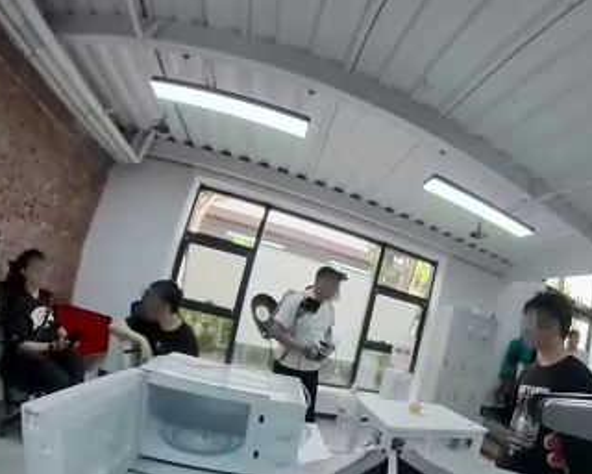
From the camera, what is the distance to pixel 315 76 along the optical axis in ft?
6.26

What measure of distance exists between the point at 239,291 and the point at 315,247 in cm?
120.4

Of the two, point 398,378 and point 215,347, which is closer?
point 398,378

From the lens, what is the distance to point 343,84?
6.282ft

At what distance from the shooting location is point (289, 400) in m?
0.68

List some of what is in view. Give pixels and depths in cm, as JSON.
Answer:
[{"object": "microwave", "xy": [200, 417], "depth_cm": 83.3}]

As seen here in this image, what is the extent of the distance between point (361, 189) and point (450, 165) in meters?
1.30

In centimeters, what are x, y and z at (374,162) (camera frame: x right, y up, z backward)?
(77.0, 79.9, -288.3)

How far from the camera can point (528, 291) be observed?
3.81 m

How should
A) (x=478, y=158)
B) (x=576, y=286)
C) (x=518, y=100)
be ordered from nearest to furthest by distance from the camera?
(x=518, y=100)
(x=478, y=158)
(x=576, y=286)

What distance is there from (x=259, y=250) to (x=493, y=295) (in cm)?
376.1

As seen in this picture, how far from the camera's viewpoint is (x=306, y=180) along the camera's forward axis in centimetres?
383.6

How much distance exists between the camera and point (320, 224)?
4.17 metres

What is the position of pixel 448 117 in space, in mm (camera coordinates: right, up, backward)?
(1076, 974, -1930)

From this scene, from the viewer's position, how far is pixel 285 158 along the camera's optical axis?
348.4cm

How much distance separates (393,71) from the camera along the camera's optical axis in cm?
180.0

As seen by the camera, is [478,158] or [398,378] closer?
[478,158]

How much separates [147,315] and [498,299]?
15.640 ft
